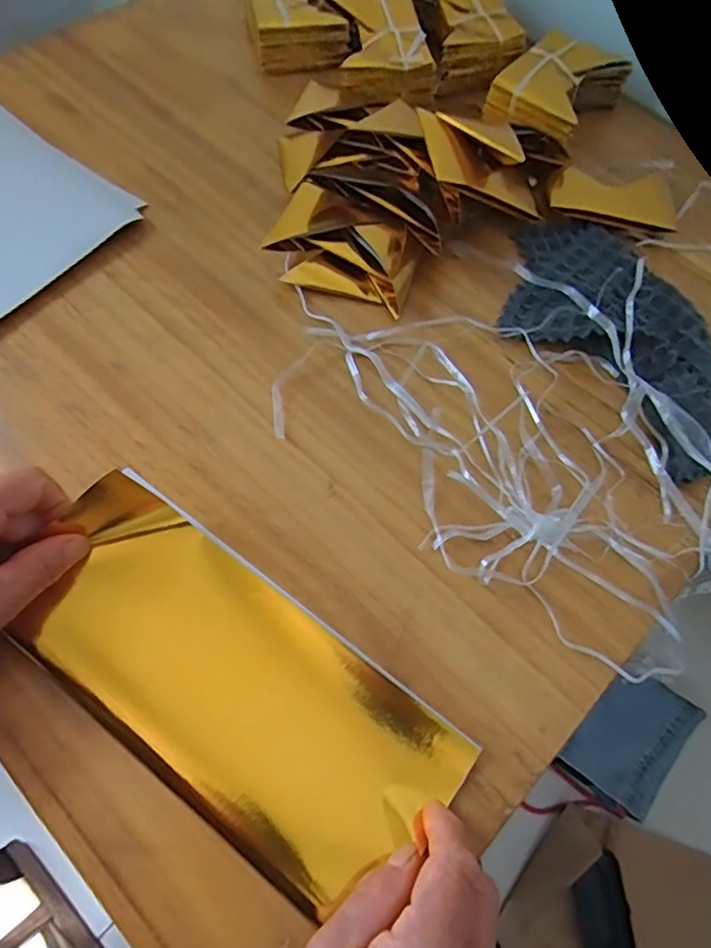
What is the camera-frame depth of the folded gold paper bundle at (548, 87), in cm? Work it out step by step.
Edges: (510, 62), (614, 106)
Physical size across the view: about 9.4 cm
Size in the image = sqrt((614 - 510)^2 + (106 - 62)^2) = 113 px
Focal length: about 580 px
Depth = focal length * physical size / size in the image = 580 * 9.4 / 113 = 48.2 cm
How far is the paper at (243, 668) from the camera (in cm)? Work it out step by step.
Edges: (77, 500), (450, 803)
Physical size across the view: about 23.8 cm
Size in the image = sqrt((450 - 77)^2 + (803 - 500)^2) = 481 px
Depth = focal length * physical size / size in the image = 580 * 23.8 / 481 = 28.7 cm
